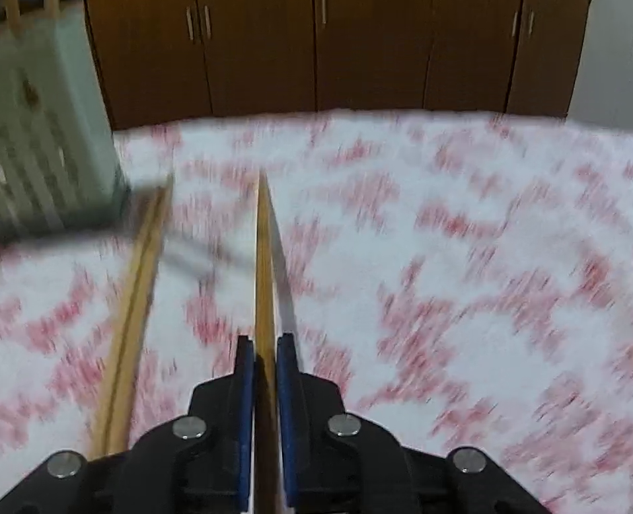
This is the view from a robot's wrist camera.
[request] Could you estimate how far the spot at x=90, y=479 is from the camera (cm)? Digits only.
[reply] 6.1
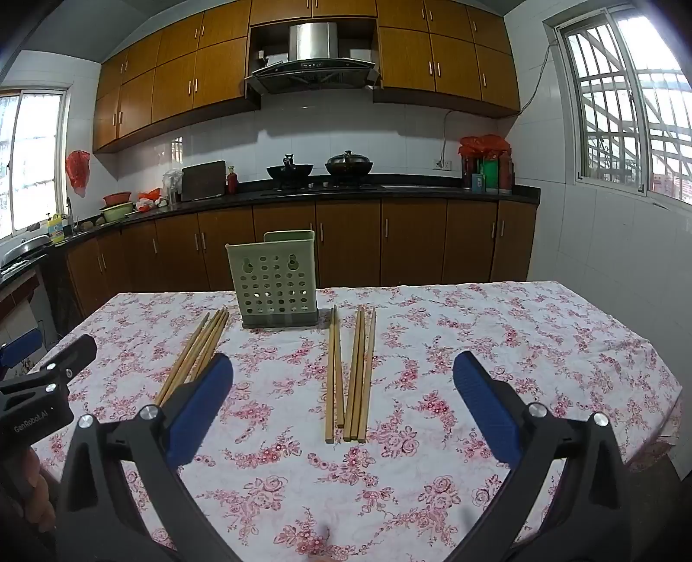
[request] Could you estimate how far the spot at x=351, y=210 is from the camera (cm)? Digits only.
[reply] 148.0
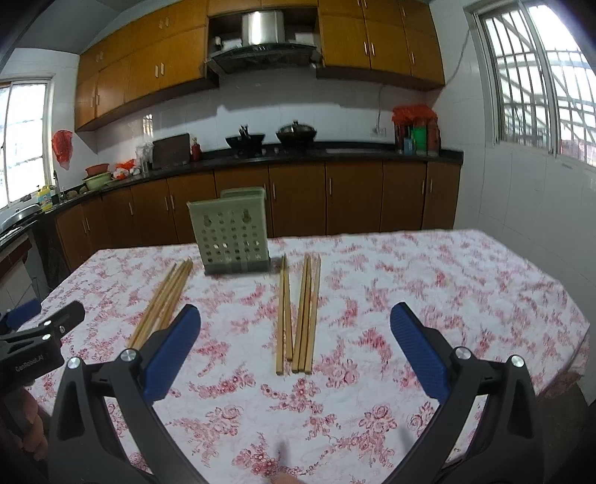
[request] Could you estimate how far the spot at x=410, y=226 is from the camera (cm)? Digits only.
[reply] 164.0
